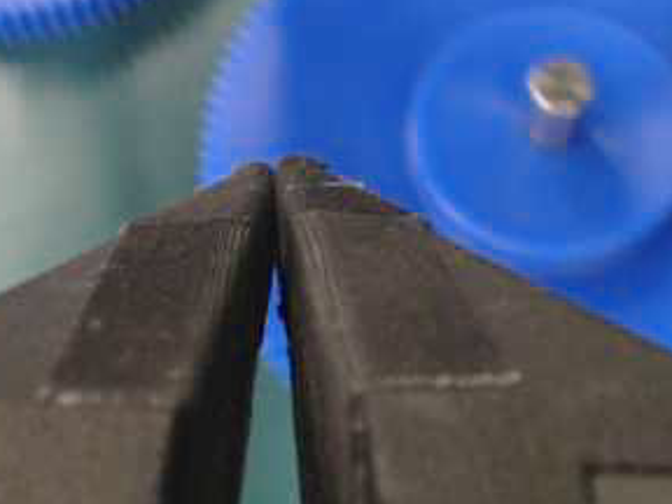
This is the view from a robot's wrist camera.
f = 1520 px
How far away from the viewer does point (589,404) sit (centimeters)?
8.2 cm
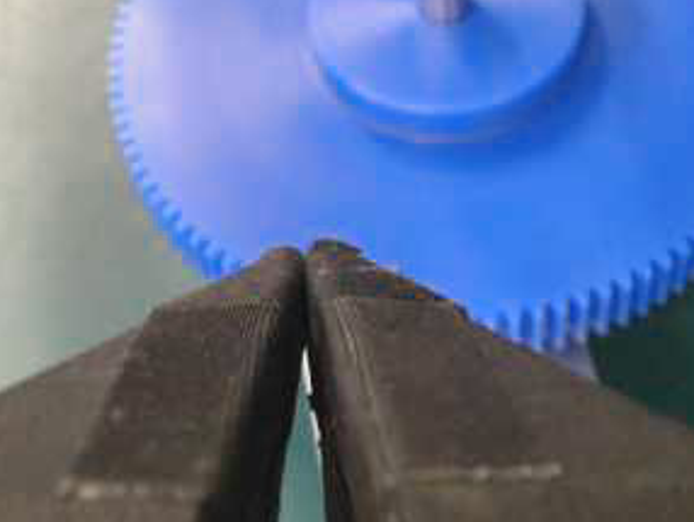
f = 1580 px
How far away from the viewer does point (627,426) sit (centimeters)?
9.5 cm
